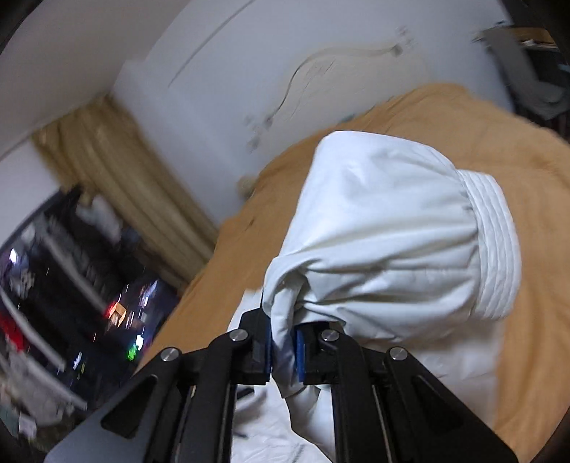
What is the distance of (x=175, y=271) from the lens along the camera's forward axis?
1731 mm

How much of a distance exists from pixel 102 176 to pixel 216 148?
3.447 feet

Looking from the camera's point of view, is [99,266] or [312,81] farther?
[312,81]

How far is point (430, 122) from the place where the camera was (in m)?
0.721

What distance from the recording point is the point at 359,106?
1.334 m

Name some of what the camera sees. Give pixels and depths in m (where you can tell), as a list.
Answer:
- ribbed cuff [496, 250]
- beige curtain [124, 184]: 1.482 m

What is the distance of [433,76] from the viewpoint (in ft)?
3.388

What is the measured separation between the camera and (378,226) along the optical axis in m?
0.099

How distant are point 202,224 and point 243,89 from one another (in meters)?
1.324

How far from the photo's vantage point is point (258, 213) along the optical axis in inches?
44.92

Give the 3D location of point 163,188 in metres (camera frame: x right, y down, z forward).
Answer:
(-1.121, -0.399, 1.823)

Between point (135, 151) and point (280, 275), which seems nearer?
point (280, 275)

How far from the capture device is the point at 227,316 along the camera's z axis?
0.613 metres

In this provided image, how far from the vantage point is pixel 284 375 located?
85 mm

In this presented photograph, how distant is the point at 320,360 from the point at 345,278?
0.036 m

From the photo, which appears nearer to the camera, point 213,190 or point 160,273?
point 160,273

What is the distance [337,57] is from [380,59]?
302mm

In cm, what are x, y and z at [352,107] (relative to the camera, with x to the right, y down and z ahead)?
(47.9, -87.2, 135.2)
